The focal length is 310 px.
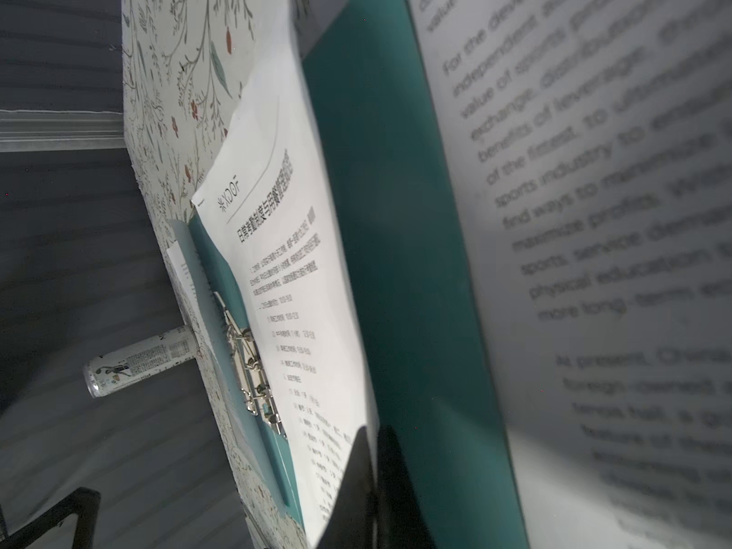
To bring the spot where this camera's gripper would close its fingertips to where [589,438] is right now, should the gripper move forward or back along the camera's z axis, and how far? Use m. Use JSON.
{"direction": "back", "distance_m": 0.024}

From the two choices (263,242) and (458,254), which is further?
(263,242)

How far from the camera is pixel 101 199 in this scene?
1.972 feet

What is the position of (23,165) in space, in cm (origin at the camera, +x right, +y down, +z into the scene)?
(-58.3, -17.5, 54.4)

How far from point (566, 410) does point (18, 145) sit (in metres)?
0.82

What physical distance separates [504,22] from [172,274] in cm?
63.8

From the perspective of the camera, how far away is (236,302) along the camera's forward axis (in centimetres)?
26.3

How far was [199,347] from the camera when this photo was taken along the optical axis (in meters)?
0.56

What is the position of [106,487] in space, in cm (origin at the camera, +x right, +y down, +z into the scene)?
(-46.9, 36.1, 58.4)

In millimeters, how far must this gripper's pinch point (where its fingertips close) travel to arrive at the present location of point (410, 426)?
35

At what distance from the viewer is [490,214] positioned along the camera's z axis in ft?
0.24

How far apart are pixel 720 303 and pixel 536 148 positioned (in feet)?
0.13

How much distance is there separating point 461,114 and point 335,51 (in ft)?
0.16

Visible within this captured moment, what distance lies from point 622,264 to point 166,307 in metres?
0.75

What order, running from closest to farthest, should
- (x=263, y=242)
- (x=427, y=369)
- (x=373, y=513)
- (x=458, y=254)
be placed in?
1. (x=373, y=513)
2. (x=458, y=254)
3. (x=427, y=369)
4. (x=263, y=242)

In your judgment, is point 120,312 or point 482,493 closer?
point 482,493

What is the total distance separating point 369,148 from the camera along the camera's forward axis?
0.320 feet

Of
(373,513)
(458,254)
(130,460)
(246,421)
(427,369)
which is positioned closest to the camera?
(373,513)

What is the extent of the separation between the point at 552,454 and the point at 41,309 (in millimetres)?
761

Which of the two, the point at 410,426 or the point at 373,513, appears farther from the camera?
the point at 410,426

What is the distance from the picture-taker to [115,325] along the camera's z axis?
0.60 m

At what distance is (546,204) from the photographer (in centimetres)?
6.4

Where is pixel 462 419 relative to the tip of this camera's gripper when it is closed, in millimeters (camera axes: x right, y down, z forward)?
(30, -3, 7)

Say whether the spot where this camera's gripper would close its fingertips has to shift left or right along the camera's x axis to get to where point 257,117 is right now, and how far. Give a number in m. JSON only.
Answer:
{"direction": "left", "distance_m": 0.054}

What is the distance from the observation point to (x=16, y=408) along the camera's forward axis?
52.5cm

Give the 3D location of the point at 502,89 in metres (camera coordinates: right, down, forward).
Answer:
(0.029, -0.037, 0.064)

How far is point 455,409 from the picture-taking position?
10.3cm
